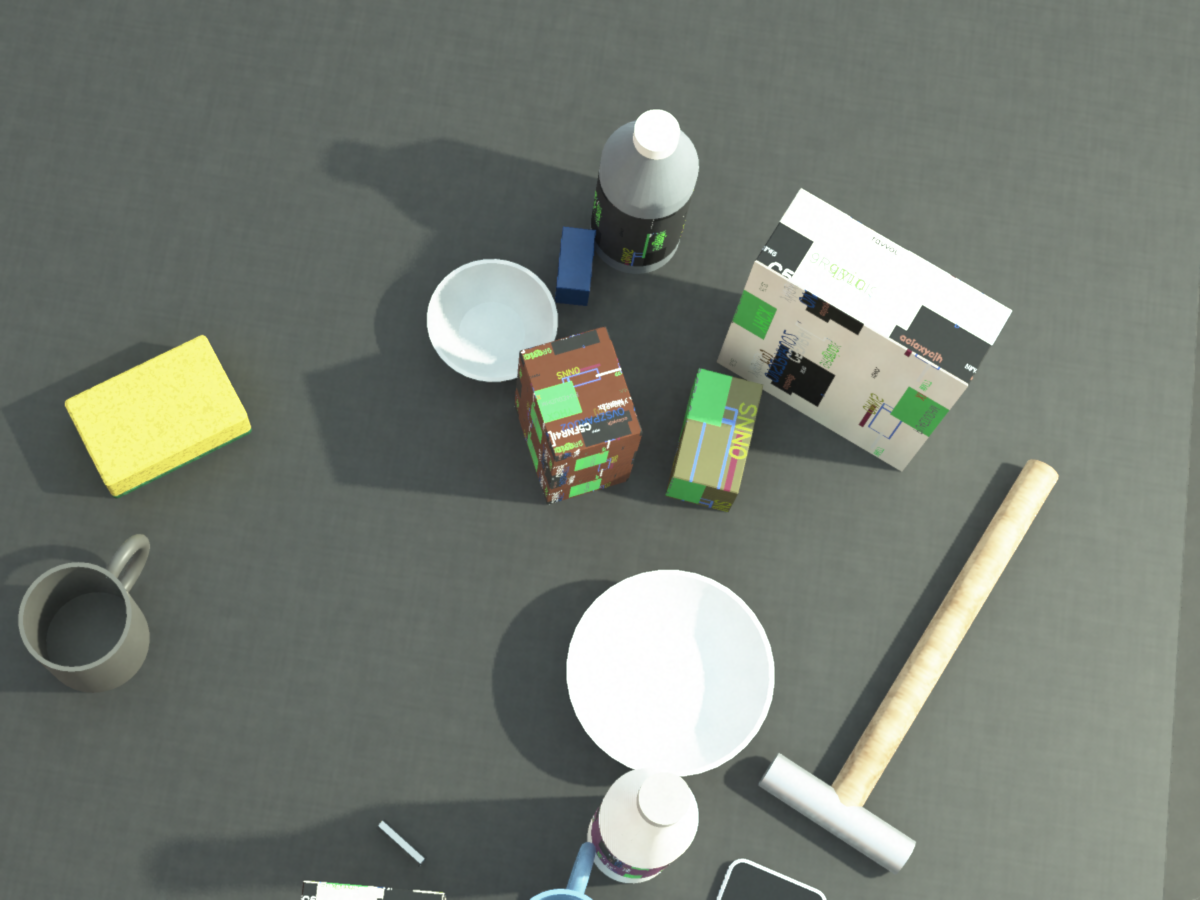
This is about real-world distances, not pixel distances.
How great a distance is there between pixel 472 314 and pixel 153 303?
0.760ft

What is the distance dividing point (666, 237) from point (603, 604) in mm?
268

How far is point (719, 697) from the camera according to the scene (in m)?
1.394

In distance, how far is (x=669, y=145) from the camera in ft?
4.361

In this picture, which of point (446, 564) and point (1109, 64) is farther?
point (1109, 64)

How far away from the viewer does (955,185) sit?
60.07 inches

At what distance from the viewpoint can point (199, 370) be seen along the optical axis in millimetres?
1403

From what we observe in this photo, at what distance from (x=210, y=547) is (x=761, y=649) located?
39.2 centimetres

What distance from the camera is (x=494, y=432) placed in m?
1.444

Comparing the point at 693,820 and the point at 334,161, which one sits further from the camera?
the point at 334,161

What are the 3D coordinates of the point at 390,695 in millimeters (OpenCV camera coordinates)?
(-145, 170, 1385)

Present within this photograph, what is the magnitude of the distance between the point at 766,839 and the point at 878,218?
474 mm

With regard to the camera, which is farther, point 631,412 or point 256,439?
point 256,439

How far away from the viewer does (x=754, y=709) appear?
136.7 centimetres

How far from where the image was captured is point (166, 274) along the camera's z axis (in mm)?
1461

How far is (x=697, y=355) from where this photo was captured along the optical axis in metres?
1.472

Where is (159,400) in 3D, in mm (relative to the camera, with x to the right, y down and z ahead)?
(-307, -35, 1395)
